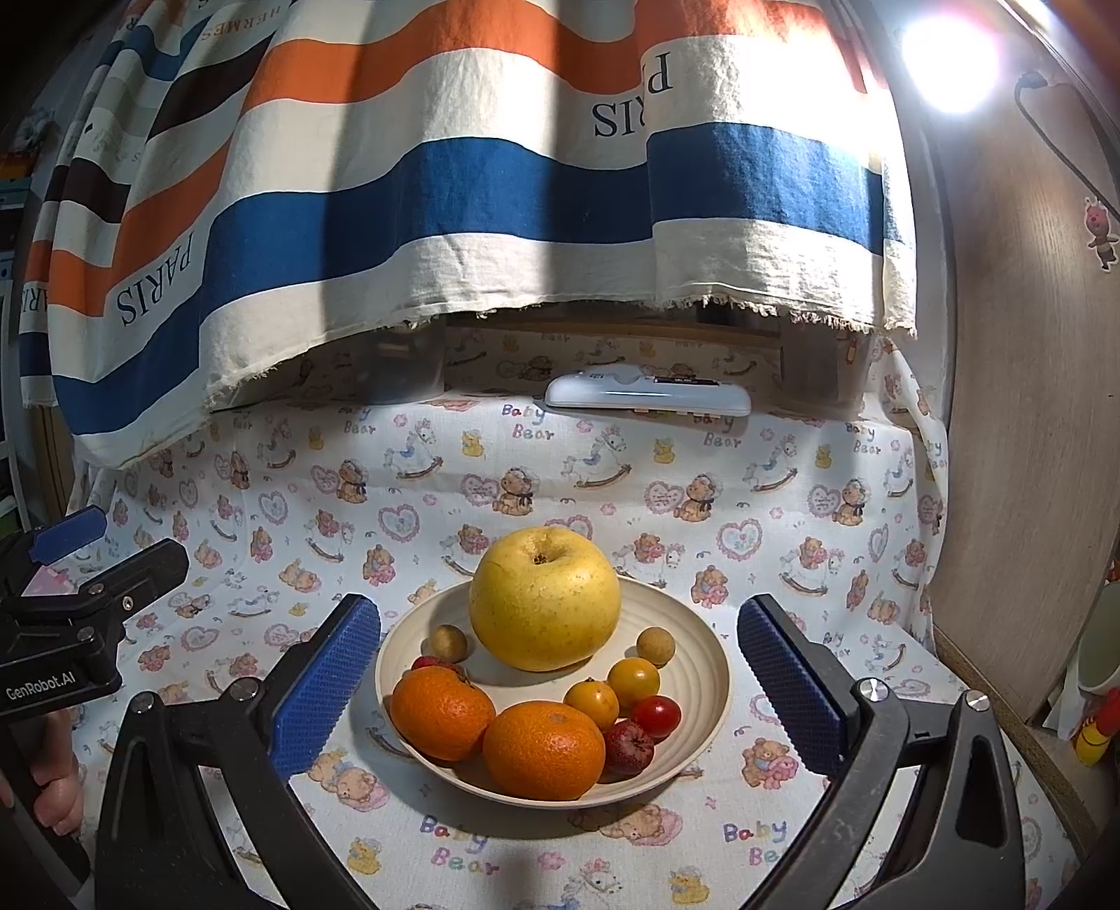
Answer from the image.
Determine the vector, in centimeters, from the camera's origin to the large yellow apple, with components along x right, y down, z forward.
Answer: (-0.8, 6.5, 20.8)
